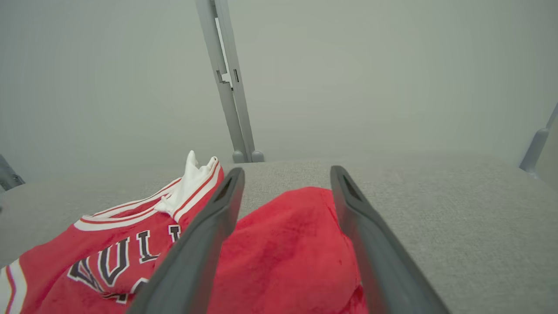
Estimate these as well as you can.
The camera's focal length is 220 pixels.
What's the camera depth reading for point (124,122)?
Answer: 0.717 metres
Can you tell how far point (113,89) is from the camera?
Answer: 0.663 metres
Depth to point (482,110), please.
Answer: 0.603 metres
